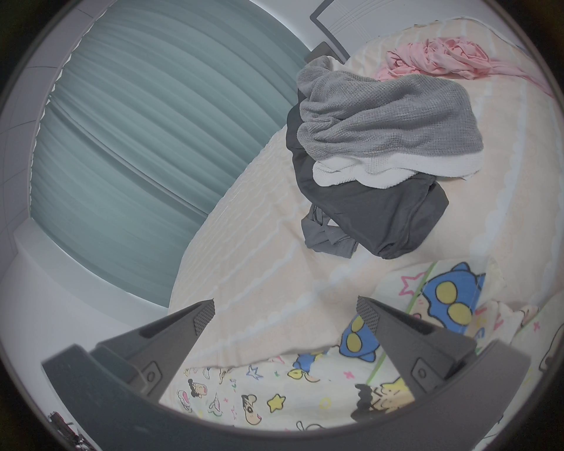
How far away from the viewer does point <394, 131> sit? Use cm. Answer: 12.3
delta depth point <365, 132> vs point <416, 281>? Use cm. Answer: 6.6
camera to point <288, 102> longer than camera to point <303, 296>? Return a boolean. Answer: True
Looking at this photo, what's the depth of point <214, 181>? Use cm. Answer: 117.1
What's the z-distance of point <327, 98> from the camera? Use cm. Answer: 17.4
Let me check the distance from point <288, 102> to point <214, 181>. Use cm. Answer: 91.0
